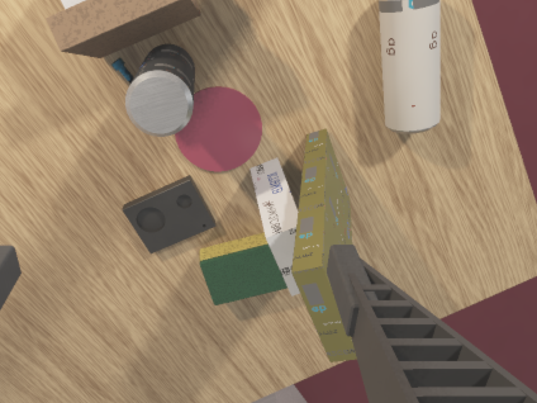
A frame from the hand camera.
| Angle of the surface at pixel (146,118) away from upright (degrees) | 90 |
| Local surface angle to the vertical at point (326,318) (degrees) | 76 |
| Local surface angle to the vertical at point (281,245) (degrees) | 90 |
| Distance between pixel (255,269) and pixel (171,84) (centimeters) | 28 |
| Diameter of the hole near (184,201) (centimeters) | 2 |
